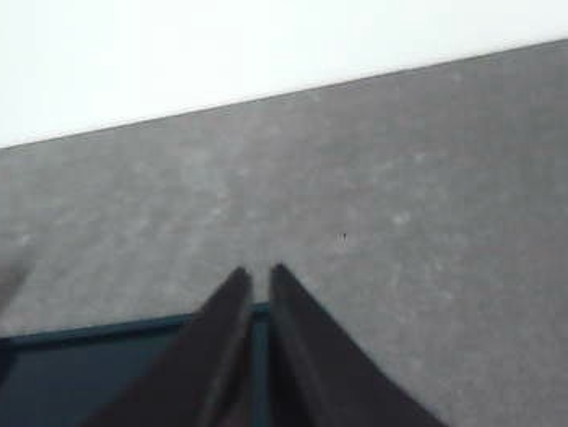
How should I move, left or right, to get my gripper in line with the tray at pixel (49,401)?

Left.

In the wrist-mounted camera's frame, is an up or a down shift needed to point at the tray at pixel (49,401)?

Down.

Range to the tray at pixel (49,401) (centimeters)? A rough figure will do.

43 centimetres.

